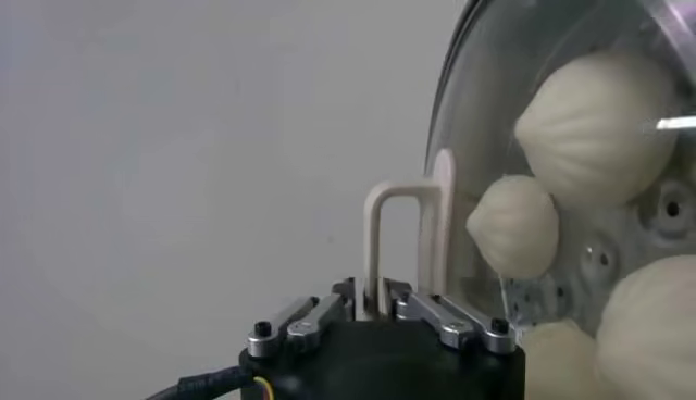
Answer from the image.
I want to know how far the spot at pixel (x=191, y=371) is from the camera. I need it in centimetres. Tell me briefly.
Looking through the camera, the spot at pixel (x=191, y=371) is about 58 centimetres away.
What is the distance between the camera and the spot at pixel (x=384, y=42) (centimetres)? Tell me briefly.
Relative to the camera, the spot at pixel (x=384, y=42) sits at a depth of 50 centimetres.
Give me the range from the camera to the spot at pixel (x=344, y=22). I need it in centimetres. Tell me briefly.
Seen from the camera, the spot at pixel (x=344, y=22) lies at a depth of 50 centimetres.
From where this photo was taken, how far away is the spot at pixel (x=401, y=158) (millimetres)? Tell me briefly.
The camera is separated from the spot at pixel (x=401, y=158) by 524 millimetres.
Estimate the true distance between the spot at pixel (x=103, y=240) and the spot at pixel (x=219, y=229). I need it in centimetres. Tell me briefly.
The spot at pixel (x=103, y=240) and the spot at pixel (x=219, y=229) are 19 centimetres apart.
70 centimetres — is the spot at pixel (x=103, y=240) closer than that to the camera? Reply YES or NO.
YES
